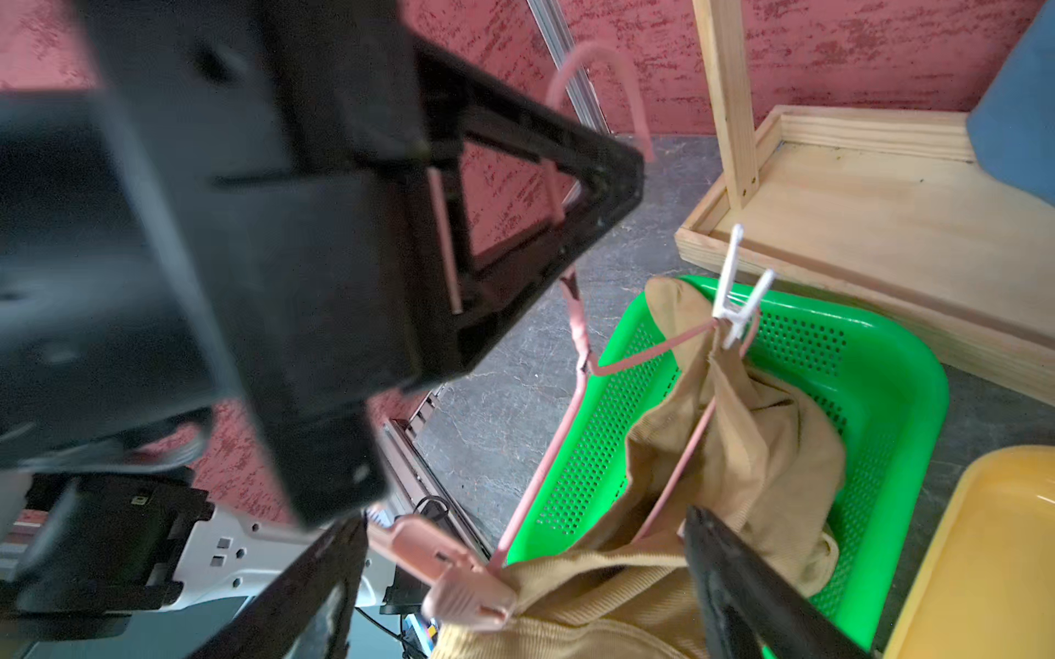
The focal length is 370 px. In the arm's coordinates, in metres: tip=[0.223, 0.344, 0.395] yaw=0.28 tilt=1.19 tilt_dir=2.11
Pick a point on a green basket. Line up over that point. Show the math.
Green basket: pixel (848, 355)
Spot straight below the gripper: (736, 600)
Error right in the picture ≈ 0.157 m
Error up in the picture ≈ 0.173 m
Picture right, in the arm's axes = (cos(yaw), sin(yaw)) = (cos(0.28), sin(0.28)) = (0.961, 0.276)
Picture up, in the arm's axes = (-sin(yaw), cos(yaw)) = (-0.276, 0.961)
Move = error right × picture right + error up × picture up = 0.157 × (0.961, 0.276) + 0.173 × (-0.276, 0.961) = (0.103, 0.210) m
Goal = tip + move = (0.223, 0.344) + (0.103, 0.210) = (0.326, 0.554) m
Distance to move = √(0.103² + 0.210²) = 0.234 m
Already lined up (within 0.02 m)? 0.234 ≥ 0.02, so no
